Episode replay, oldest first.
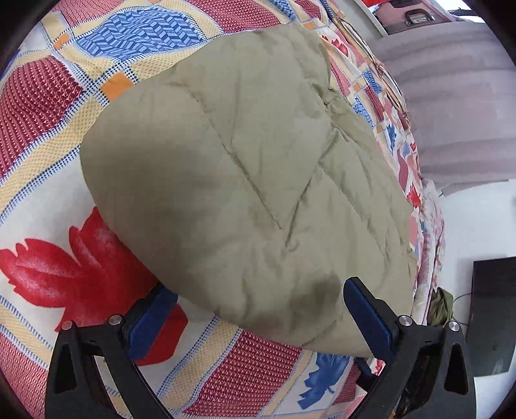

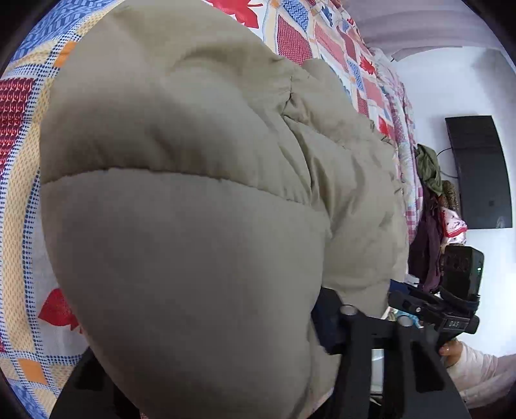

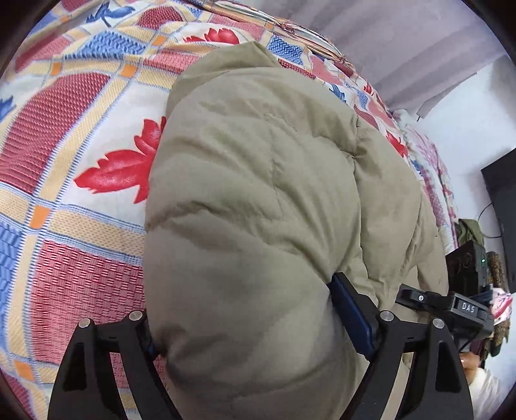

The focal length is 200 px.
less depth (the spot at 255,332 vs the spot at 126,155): spot at 255,332
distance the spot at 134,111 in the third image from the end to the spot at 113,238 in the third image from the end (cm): 7.0
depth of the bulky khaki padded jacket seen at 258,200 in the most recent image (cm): 8.8
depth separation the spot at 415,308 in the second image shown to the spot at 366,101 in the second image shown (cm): 31.7
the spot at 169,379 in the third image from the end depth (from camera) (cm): 9.6
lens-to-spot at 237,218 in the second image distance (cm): 6.7
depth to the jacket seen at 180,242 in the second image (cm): 5.5
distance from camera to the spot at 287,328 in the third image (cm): 7.4
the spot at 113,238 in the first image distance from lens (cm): 9.2
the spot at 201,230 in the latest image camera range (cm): 7.9
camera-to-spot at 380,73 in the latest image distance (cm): 64.2
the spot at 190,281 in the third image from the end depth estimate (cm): 8.9
